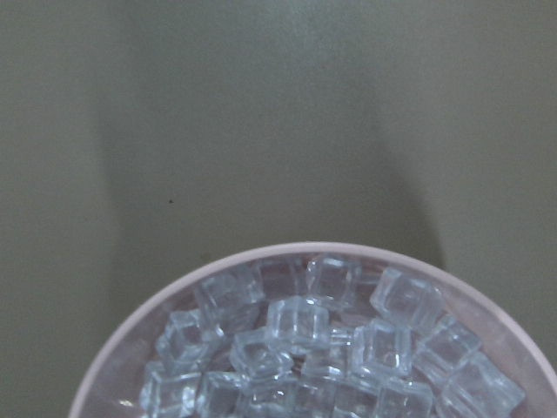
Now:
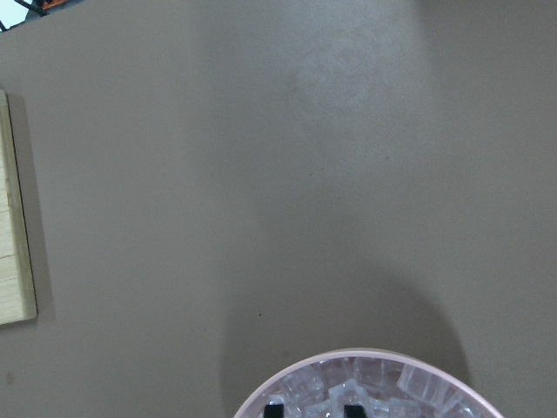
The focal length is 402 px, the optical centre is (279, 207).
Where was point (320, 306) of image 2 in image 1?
[261, 195]
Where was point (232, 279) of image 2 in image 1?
[133, 148]
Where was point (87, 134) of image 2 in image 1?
out of view
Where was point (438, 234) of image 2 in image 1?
[437, 104]
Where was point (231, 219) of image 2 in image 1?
[135, 53]
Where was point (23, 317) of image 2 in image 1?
out of view
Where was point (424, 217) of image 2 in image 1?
[422, 77]
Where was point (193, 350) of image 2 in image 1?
[69, 247]
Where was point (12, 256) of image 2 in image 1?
out of view
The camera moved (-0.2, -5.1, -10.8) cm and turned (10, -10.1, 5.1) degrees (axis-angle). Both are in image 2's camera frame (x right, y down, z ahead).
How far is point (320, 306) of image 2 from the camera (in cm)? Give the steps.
Same point in image 1: (261, 195)
Lens distortion: small
With the camera's turn undone = (261, 195) rotated by (-10, 10.1, -5.1) degrees = (335, 264)
Shift in y = 264 - 306 = -42 px
Pixels from centre = 264 - 207 = 57 px
Depth = (focal length × move down - pixels from centre × move ahead) / shift = (402 × (-5.1) - 57 × (-10.8)) / (-42) = (-2050.2 - (-615.6)) / (-42) = -1434.6 / (-42) = 34.2 cm
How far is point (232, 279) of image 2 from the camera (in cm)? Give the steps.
Same point in image 1: (133, 148)
Lens distortion: small
With the camera's turn undone = (133, 148) rotated by (-10, 10.1, -5.1) degrees = (209, 229)
Shift in y = 229 - 279 = -50 px
Pixels from centre = 229 - 207 = 22 px
Depth = (focal length × move down - pixels from centre × move ahead) / shift = (402 × (-5.1) - 22 × (-10.8)) / (-50) = (-2050.2 - (-237.6)) / (-50) = -1812.6 / (-50) = 36.3 cm
